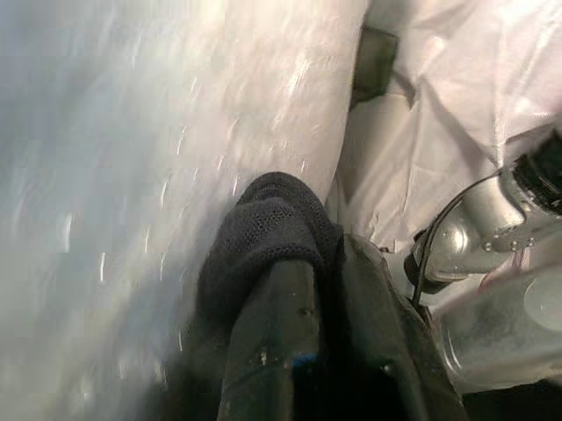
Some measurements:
Q: how far away is the dark knitted cloth @ x=264, y=237 from the spot at x=49, y=177
Tell me briefly.
A: Around 4.2cm.
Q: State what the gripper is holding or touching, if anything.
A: The gripper is holding a piece of dark knitted fabric between its fingers.
Q: Quick one: depth of the dark knitted cloth @ x=264, y=237? Tell me briefly.
A: It's about 7.9cm away.
Q: Compared with the spot at x=466, y=166, is the spot at x=227, y=306 farther from the camera?
A: nope
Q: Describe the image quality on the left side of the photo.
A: The left side is blurry, with short bright streaks across a pale surface.
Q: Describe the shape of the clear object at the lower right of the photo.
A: It looks rounded and cylindrical, with a curved edge.
